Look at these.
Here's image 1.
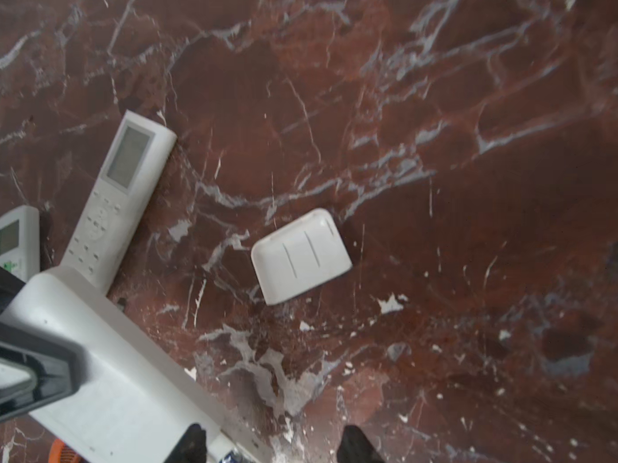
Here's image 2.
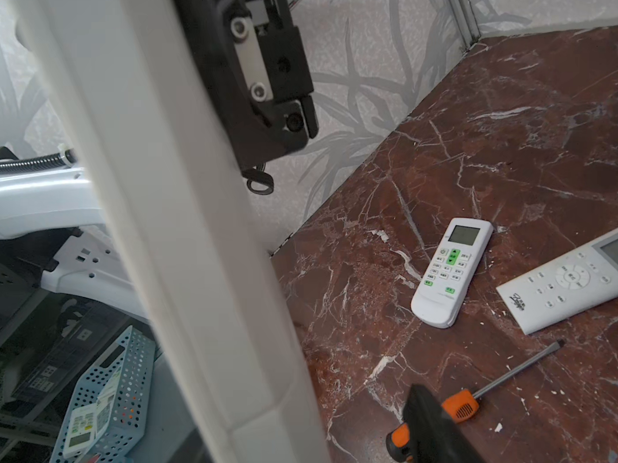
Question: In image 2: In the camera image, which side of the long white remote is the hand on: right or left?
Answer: Left

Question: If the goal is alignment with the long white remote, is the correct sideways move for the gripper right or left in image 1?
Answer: Left

